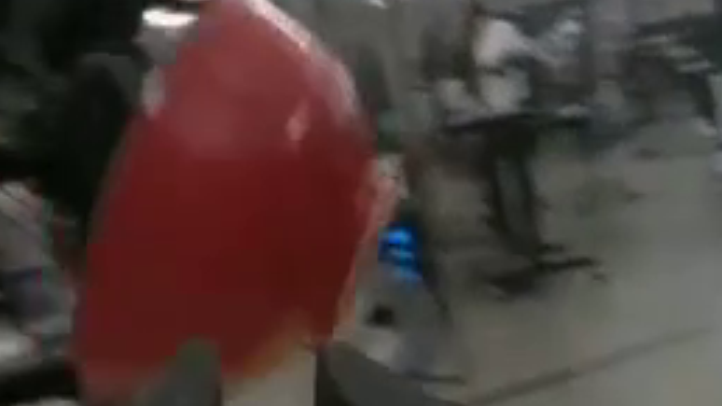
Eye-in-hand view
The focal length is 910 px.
How far is pixel 670,337 located from pixel 519,362 (m)? Answer: Approx. 0.60 meters.
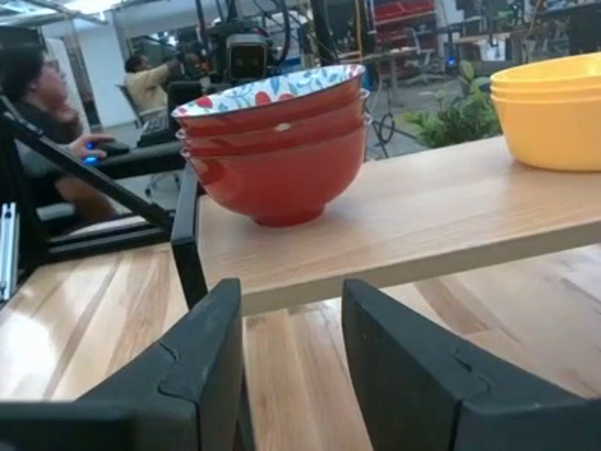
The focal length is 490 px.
How far is pixel 103,37 located from pixel 110,148 (m)? Answer: Approx. 3.02 meters.
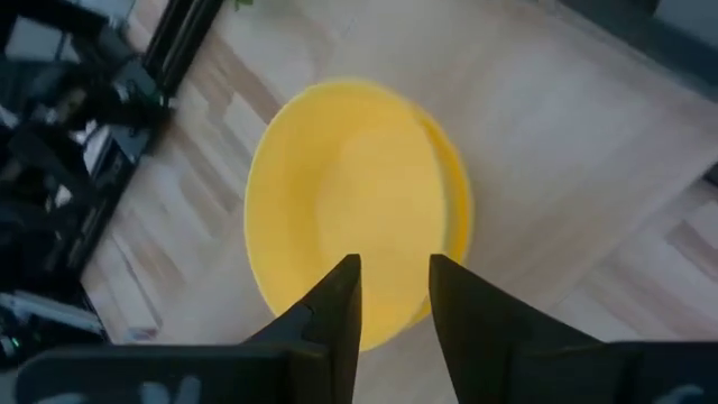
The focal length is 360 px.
How far is pixel 691,237 located from pixel 148,246 (m)? Answer: Approx. 0.66 meters.
